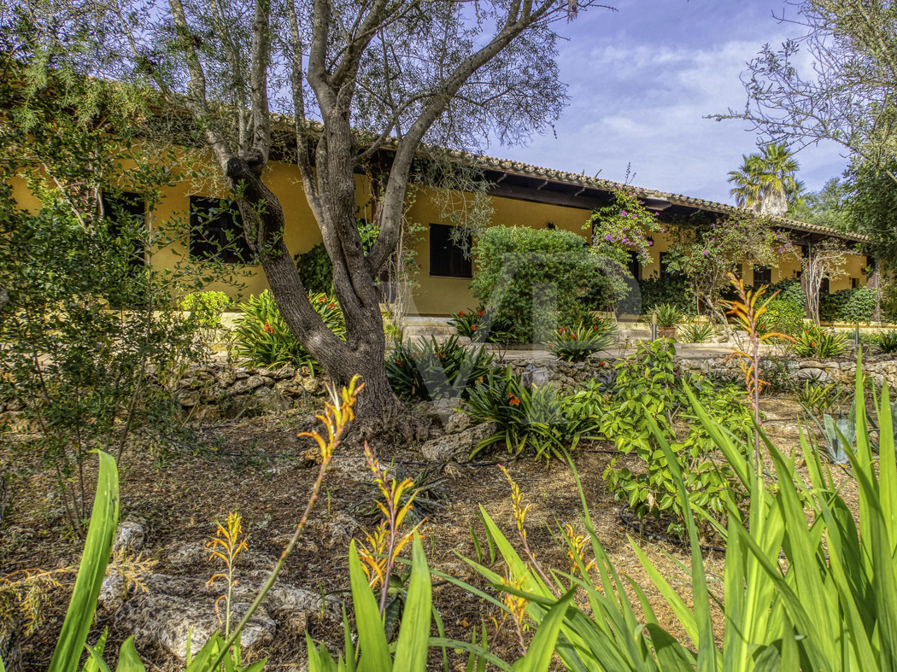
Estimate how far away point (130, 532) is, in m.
2.447
